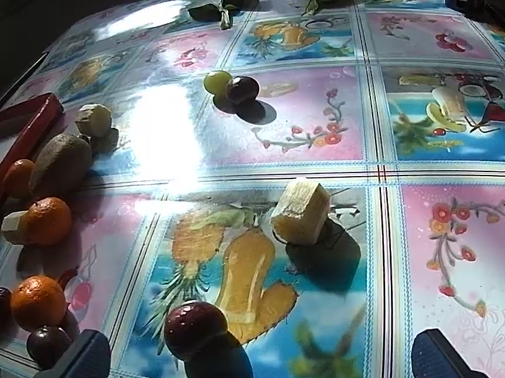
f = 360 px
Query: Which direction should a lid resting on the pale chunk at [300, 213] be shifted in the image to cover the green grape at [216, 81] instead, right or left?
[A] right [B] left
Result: [B]
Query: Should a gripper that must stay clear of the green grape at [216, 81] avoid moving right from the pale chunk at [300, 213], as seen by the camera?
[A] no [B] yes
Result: [A]
